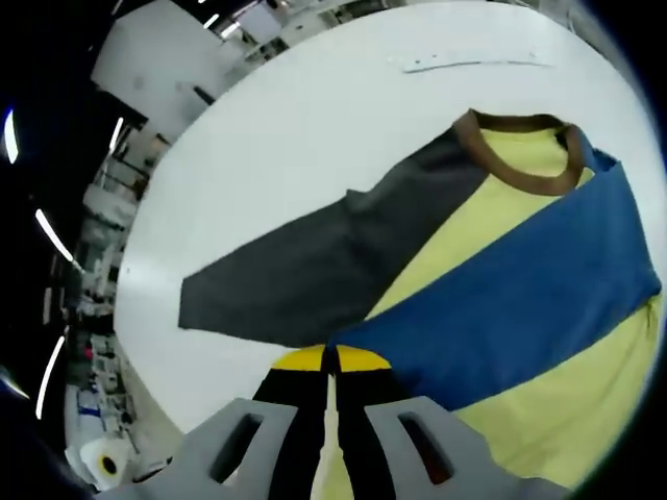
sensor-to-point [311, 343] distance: 7 inches
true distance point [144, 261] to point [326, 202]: 28 inches
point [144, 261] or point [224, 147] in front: Point [224, 147]
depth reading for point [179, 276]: 14 inches
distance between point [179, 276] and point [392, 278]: 15 inches
